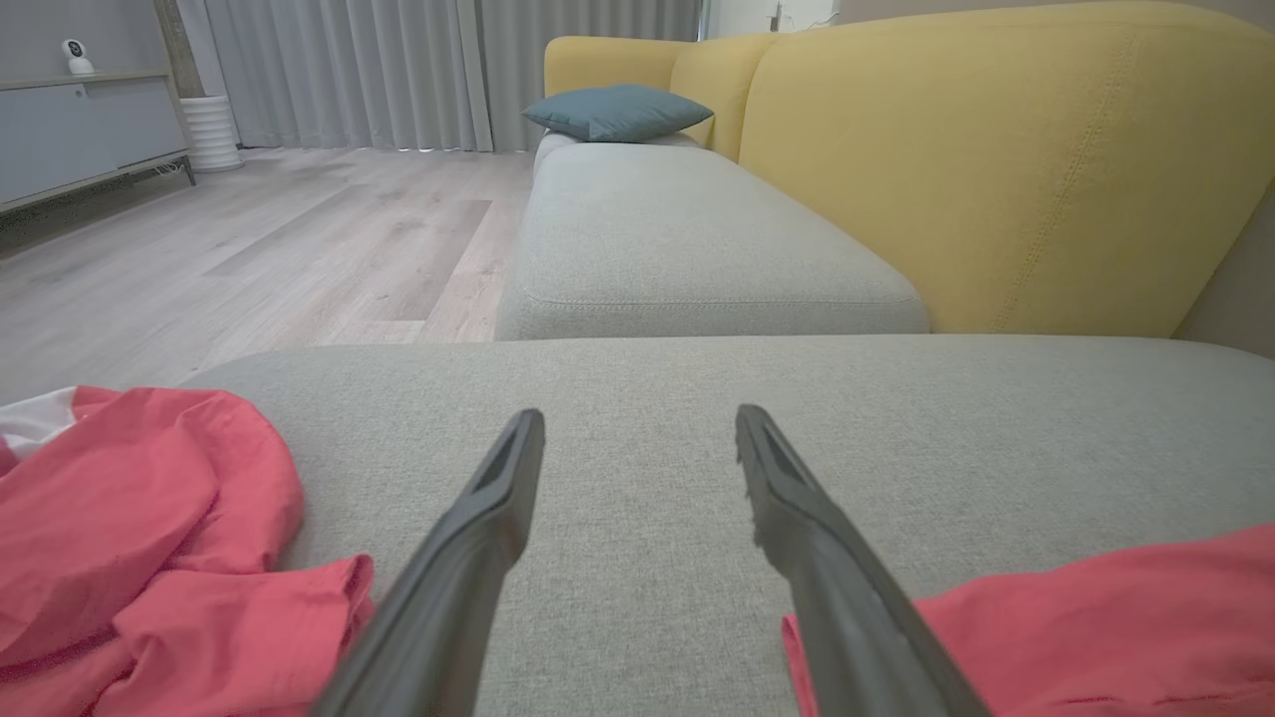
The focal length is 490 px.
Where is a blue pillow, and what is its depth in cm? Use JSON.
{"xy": [617, 109], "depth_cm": 152.2}
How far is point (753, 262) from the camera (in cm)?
63.2
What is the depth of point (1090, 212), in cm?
50.8
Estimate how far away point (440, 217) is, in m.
1.983
